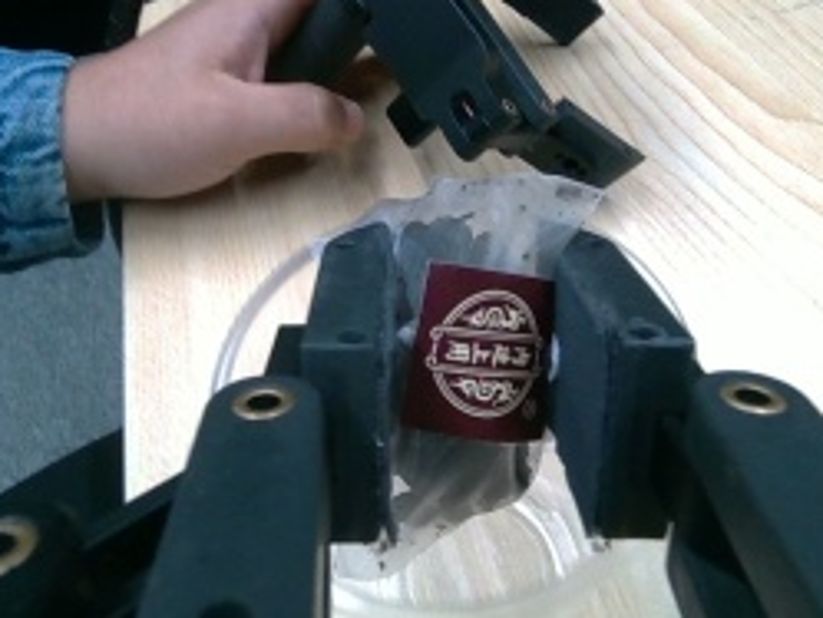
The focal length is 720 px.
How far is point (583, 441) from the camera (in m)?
0.080
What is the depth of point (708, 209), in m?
0.241
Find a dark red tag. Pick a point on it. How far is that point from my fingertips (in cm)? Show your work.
Where the fingertips would meet: at (458, 273), depth ≈ 11.2 cm
Dark red tag: at (477, 385), depth ≈ 9.0 cm
Forward = object depth - fingertip depth = 9.0 - 11.2 = -2.2 cm
Right of the fingertips ≈ 0.1 cm
Down from the fingertips ≈ 1.3 cm
Straight-line distance = √(forward² + right² + down²) = √((-2.2)² + 0.1² + 1.3²) = 2.6 cm
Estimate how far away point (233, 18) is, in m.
0.235
